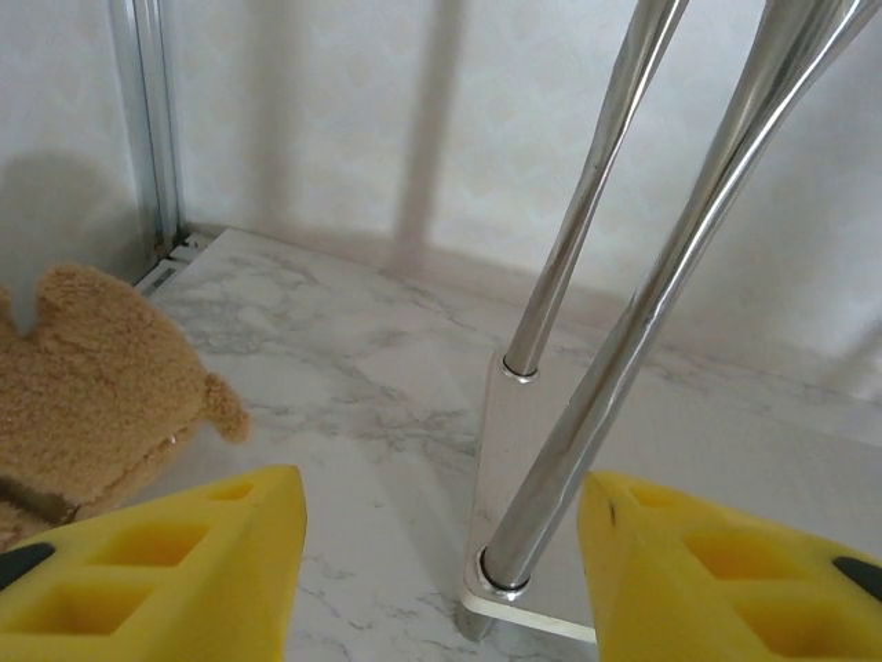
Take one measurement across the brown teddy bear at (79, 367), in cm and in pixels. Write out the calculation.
Actual size ~ 13.0 cm
Edges: (44, 274), (129, 496)
Size in the image = sqrt((129 - 44)**2 + (496 - 274)**2) = 238 px
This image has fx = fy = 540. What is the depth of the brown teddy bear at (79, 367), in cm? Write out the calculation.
Distance from the camera = focal length * actual size / size in the image = 540 * 13.0 / 238 = 29.5 cm
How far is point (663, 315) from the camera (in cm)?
15.9
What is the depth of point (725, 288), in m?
0.53
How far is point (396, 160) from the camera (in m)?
0.51
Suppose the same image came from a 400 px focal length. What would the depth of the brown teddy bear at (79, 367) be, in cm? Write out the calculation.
Distance from the camera = focal length * actual size / size in the image = 400 * 13.0 / 238 = 21.8 cm
